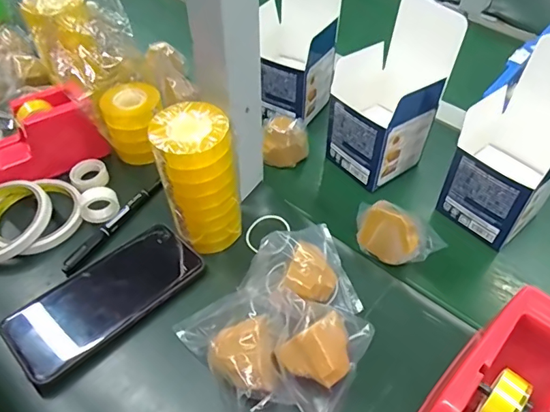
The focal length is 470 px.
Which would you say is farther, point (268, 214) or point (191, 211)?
point (268, 214)

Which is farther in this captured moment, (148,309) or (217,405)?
(148,309)

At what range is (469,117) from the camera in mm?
427

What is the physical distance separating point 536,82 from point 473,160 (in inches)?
3.72

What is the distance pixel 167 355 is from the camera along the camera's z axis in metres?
0.392

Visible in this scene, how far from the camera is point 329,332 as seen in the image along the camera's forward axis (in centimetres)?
36.4

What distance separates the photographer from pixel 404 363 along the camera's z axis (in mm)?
392

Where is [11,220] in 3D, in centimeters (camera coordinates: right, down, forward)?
(-26.8, 1.4, 48.9)

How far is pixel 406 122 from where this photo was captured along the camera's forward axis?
0.466 metres

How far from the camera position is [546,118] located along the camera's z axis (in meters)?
0.438

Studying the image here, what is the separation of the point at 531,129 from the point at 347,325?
272 mm

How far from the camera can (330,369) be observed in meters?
0.353

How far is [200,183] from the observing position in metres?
0.383

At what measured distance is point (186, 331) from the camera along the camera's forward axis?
1.291 ft

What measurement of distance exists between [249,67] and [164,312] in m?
0.229

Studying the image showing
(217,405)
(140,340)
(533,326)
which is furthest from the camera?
(140,340)

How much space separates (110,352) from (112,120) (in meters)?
0.238

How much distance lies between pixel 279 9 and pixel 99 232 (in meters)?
0.333

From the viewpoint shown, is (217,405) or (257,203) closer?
(217,405)

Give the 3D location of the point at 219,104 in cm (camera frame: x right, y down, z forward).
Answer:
(-4.6, -8.6, 39.2)

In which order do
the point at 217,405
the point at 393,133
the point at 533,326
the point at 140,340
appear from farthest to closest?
the point at 393,133 > the point at 140,340 > the point at 217,405 > the point at 533,326

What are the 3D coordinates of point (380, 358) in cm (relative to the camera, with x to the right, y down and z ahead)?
(9.0, 13.0, 39.5)

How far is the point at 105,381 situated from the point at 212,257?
0.465ft
